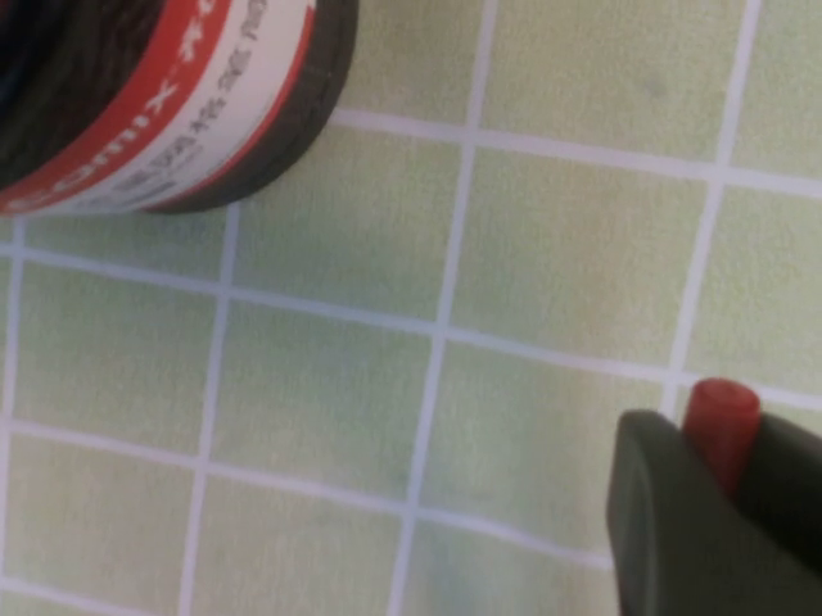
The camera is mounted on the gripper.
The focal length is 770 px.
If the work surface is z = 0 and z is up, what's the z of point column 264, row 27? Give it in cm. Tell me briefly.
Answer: It's 5.4 cm up.
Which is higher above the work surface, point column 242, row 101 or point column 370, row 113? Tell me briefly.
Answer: It's point column 242, row 101.
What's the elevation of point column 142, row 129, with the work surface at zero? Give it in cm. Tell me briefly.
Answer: It's 7.0 cm up.
